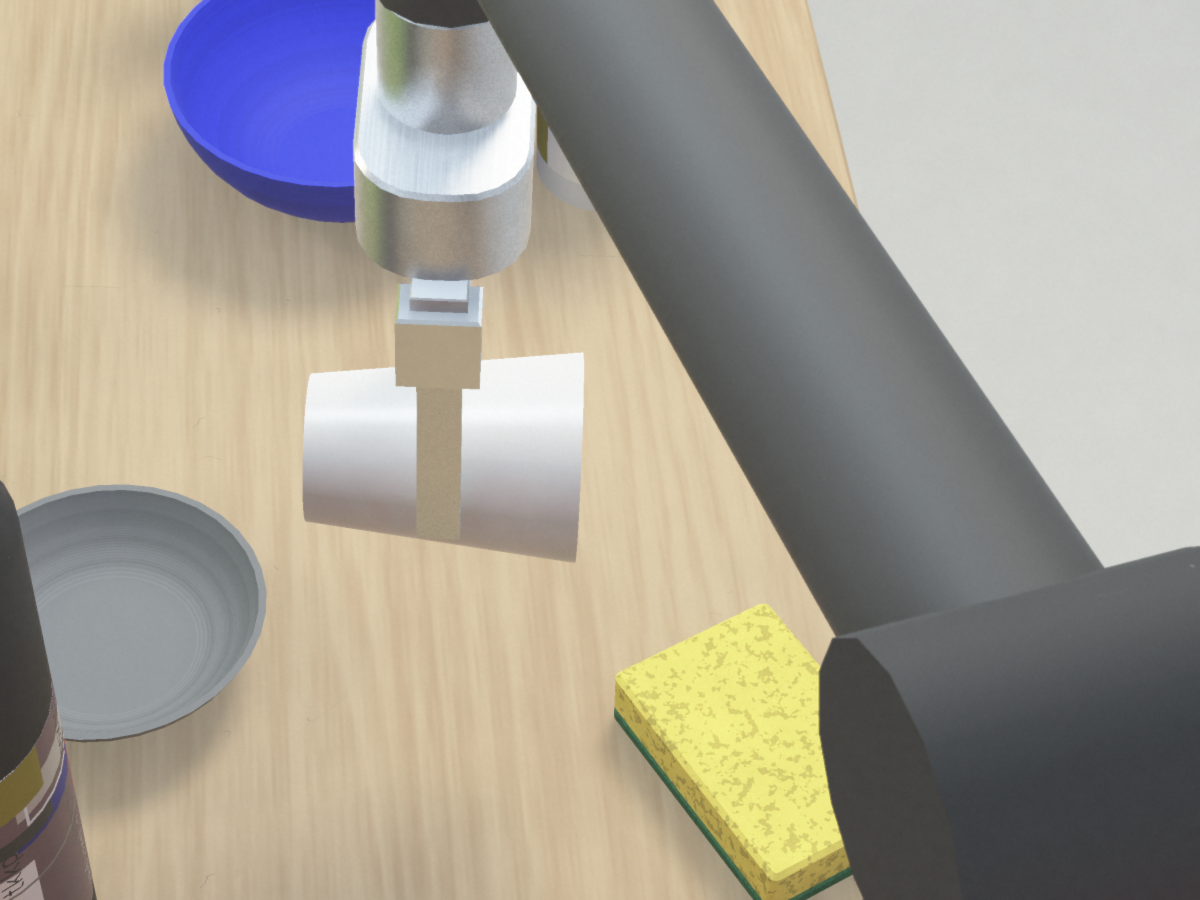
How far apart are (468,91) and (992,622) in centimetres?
39.5

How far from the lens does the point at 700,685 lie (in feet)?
3.443

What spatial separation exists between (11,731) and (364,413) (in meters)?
0.168

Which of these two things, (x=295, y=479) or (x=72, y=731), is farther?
(x=295, y=479)

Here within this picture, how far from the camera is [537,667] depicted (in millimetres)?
1087

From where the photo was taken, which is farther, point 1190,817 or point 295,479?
point 295,479

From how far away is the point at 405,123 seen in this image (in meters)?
0.823

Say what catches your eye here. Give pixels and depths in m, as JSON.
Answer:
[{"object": "bowl", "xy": [139, 605], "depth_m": 1.098}]

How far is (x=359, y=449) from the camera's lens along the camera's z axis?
938mm

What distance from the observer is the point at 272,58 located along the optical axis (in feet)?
4.249

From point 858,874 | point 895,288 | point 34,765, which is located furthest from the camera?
point 34,765

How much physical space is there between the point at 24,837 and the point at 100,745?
171mm

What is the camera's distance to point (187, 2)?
1.352m

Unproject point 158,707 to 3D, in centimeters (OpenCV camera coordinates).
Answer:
(-16.9, 9.9, 106.2)

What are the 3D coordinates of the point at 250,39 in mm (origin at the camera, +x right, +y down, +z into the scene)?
(-163, -191, 1288)

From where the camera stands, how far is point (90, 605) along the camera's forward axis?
1.097 meters

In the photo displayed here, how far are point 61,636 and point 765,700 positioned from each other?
278 mm

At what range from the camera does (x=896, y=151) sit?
232.6cm
